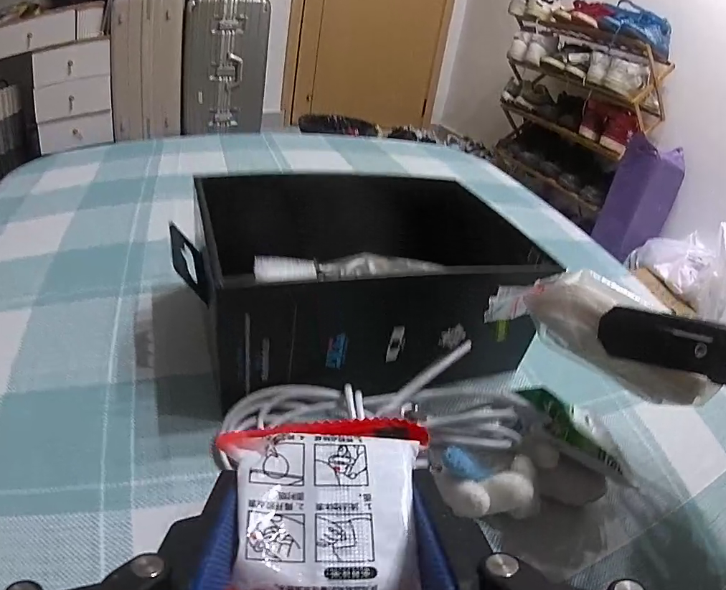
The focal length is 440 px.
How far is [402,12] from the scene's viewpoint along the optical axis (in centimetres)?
214.0

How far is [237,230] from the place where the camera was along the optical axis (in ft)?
0.849

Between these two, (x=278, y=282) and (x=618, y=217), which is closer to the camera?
(x=278, y=282)

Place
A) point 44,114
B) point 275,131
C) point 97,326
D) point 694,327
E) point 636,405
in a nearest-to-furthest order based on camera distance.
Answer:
point 694,327, point 97,326, point 636,405, point 44,114, point 275,131

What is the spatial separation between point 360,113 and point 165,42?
127.2 cm

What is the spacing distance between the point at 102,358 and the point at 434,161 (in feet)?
1.701

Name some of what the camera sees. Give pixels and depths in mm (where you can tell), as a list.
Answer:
- small white plush toy (486, 485): 151 mm
- coiled white cable (372, 408)
- green-and-white packet (573, 429): 173 mm
- checked tablecloth (6, 406): 163 mm

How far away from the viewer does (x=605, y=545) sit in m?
0.163

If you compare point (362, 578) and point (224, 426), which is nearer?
point (362, 578)

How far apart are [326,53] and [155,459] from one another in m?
2.459

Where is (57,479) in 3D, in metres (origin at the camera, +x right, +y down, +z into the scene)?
(-0.130, 0.074, 0.141)

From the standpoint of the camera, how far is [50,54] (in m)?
1.253

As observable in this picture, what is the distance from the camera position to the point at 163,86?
1555 millimetres

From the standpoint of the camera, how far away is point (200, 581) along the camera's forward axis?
0.210 feet

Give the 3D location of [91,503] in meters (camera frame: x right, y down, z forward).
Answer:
(-0.109, 0.081, 0.138)

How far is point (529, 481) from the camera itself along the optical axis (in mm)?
152

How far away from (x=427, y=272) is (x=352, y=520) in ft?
0.367

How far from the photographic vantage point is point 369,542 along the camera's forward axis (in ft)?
0.301
